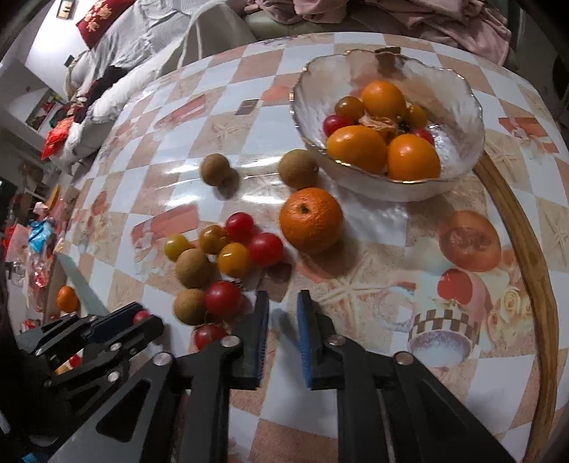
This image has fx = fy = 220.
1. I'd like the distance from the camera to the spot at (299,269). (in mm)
135
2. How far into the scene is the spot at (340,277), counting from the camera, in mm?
126
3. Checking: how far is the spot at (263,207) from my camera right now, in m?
0.158
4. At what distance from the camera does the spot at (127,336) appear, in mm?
113
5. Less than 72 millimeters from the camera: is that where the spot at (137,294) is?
No
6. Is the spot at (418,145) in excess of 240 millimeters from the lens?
No
